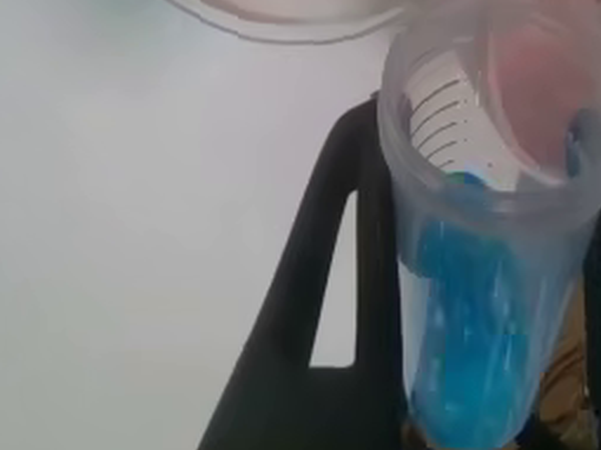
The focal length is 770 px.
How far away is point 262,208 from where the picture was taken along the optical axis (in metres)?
0.294

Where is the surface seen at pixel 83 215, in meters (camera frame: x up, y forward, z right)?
(0.004, 0.262, -0.069)

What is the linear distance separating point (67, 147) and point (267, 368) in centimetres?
17.9

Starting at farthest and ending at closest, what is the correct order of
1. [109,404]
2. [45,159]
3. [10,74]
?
[109,404]
[45,159]
[10,74]

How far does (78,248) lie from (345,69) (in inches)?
4.26

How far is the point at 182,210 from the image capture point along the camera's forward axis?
10.95 inches

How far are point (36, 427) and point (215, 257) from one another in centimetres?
9.3

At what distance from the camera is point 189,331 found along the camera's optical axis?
1.036ft

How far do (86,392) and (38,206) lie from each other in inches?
3.53

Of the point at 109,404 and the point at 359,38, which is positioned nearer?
the point at 359,38

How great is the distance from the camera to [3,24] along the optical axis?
0.215 meters

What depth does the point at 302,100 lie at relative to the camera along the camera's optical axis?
270 millimetres

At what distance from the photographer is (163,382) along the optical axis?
12.86 inches

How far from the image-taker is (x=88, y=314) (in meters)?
0.288

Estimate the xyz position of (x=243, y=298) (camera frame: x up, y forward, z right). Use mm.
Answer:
(-29, 318, -21)

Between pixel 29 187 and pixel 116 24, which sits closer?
pixel 116 24

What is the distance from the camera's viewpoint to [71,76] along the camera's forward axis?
23.1 centimetres

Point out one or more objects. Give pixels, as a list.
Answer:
- blue test tube [484, 260]
